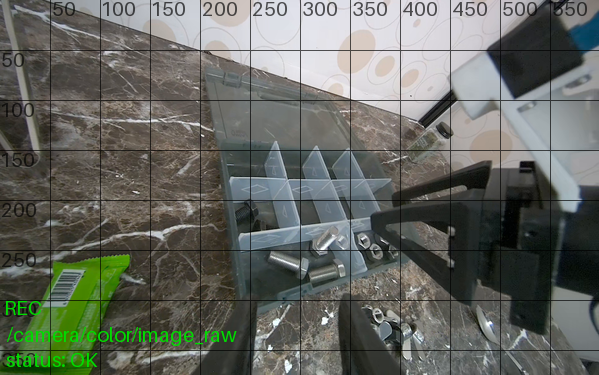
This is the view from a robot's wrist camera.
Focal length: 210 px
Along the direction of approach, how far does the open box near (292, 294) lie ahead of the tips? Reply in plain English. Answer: Projected onto the approach axis, the distance from the fingertips to the open box near (292, 294) comes to 84 mm.
